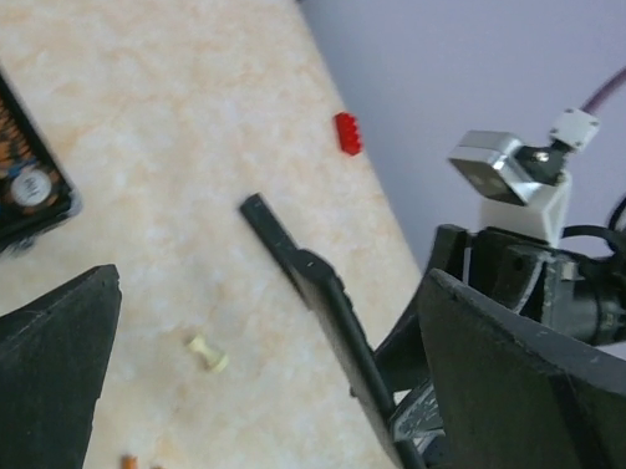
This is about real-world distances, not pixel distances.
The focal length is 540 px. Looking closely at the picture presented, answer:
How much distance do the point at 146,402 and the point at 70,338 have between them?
352 millimetres

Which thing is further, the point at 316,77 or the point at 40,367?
the point at 316,77

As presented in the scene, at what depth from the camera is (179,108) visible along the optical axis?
587 mm

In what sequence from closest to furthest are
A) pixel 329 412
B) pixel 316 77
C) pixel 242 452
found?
pixel 242 452 → pixel 329 412 → pixel 316 77

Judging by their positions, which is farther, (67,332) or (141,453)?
(141,453)

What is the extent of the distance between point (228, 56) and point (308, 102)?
0.159m

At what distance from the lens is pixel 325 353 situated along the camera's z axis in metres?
0.632

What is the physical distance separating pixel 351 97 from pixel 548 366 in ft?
3.011

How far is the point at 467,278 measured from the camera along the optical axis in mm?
348

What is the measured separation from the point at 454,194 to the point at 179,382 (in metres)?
0.591

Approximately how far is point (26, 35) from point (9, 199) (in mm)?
178

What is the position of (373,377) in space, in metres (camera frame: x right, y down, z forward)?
(0.030, 0.073, 0.282)

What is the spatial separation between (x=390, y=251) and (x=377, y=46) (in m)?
0.357

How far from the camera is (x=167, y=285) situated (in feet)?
1.611

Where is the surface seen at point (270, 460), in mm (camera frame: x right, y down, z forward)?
(-41, 214, 514)

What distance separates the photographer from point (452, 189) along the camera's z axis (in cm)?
90.3

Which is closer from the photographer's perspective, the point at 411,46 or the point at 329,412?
the point at 329,412

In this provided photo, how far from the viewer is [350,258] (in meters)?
0.746

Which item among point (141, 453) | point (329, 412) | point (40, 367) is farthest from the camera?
point (329, 412)

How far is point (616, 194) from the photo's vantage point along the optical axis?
0.782 metres

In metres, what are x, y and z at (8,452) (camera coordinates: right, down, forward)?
(-0.051, 0.036, 0.086)

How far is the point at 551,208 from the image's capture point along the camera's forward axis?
309 mm

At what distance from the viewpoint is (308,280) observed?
25.7cm
